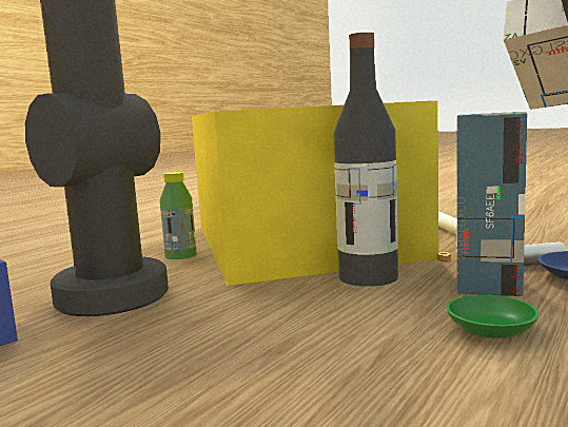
Tell me how far into the scene the surface at (56, 36) sits, measured from the camera. Answer in millimetres. A rough figure will do. Answer in a sentence.
Measured from the camera, the surface at (56, 36) is 570 mm away.
How long would a straight line from the surface at (533, 94) to the bowl at (492, 315) be, in millimetres? A rough figure will do. Answer in a sentence.
The estimated distance from the bowl at (492, 315) to the surface at (533, 94) is 257 mm.
distance camera the bottle at (177, 218)
Answer in millimetres. A rough figure will do. Answer in a sentence.
Seen from the camera, the bottle at (177, 218) lies at a depth of 814 mm.
How far back from the lens is the bowl at (492, 315), in millimetres? A rough figure will do. Answer in a sentence.
From where the picture was taken, the bowl at (492, 315) is about 521 mm away.
Which one's further back, the box at (491, 202) or the surface at (410, 132)? Answer in a sentence.
Comparing the surface at (410, 132) and the box at (491, 202), the more distant object is the surface at (410, 132).
Camera-wise, the surface at (533, 94) or the surface at (384, 169), which is closer? Answer in a sentence.
In the depth comparison of the surface at (533, 94) and the surface at (384, 169), the closer one is the surface at (533, 94).
distance camera the surface at (455, 305)
Answer in millimetres. A rough figure will do. Answer in a sentence.
In camera coordinates, the surface at (455, 305) has a depth of 523 mm.
what depth is the surface at (208, 153) at
Answer in millimetres. A rough figure will do. Answer in a sentence.
The range from the camera to the surface at (208, 153) is 771 mm.
